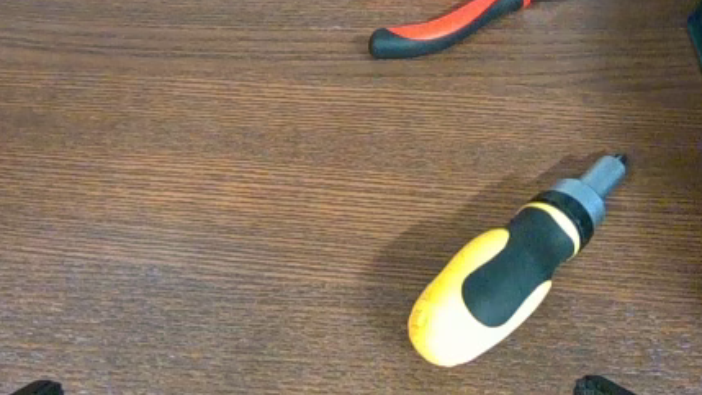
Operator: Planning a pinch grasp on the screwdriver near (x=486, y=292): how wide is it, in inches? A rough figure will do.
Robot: 1 in.
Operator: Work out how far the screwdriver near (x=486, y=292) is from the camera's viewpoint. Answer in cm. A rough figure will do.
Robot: 16 cm.
